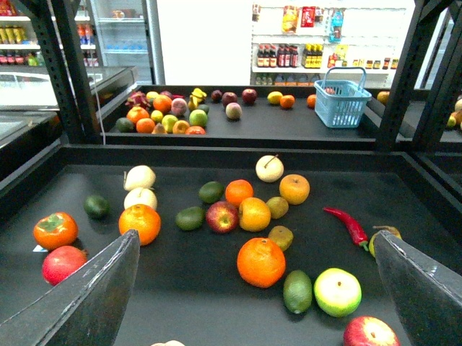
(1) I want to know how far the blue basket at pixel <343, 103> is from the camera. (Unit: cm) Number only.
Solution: 130.0
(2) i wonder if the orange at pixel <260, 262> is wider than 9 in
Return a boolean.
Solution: False
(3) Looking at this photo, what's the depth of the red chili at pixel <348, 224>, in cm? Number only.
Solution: 73.2
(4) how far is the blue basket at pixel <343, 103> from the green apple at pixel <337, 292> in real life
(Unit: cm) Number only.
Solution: 99.8
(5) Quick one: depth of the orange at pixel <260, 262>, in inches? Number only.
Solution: 22.2
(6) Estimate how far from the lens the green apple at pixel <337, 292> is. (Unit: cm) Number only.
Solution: 52.6
